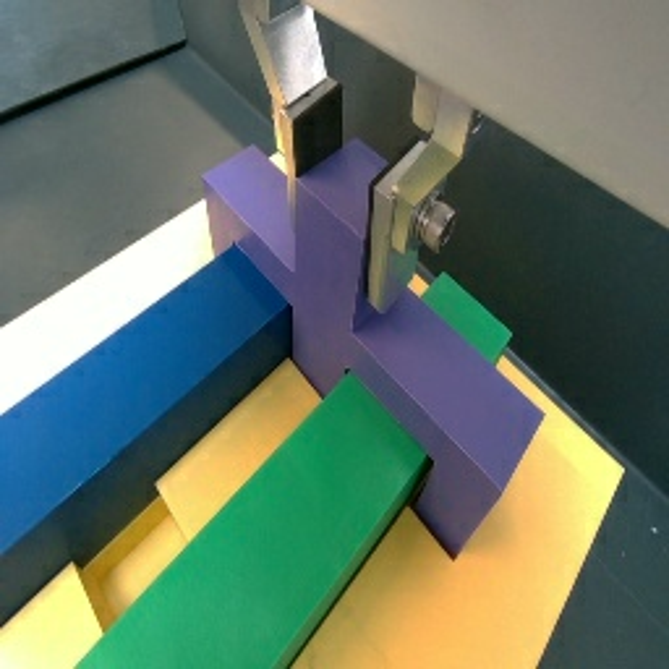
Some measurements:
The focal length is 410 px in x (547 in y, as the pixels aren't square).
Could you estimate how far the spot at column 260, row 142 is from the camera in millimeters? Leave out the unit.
360
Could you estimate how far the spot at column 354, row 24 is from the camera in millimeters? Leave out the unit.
85
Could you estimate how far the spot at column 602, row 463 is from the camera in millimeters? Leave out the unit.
178
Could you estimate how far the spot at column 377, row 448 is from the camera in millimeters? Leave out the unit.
145
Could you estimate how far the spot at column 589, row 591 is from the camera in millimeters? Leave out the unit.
205
